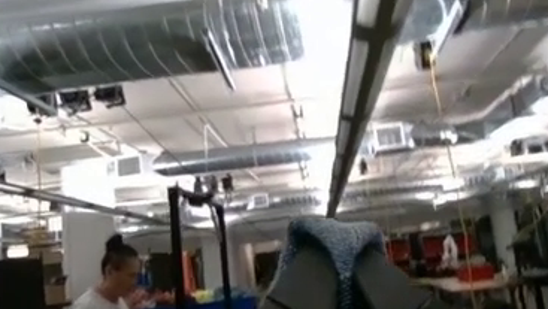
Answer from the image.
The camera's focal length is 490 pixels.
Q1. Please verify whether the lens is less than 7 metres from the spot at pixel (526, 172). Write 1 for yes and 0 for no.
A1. 1

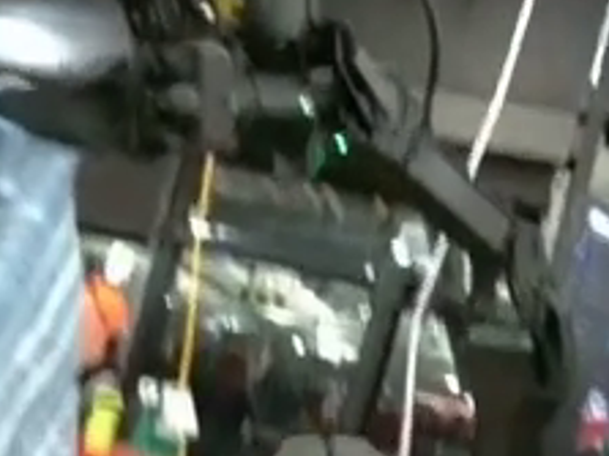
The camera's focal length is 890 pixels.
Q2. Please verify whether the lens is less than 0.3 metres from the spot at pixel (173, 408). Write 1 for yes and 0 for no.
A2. 0

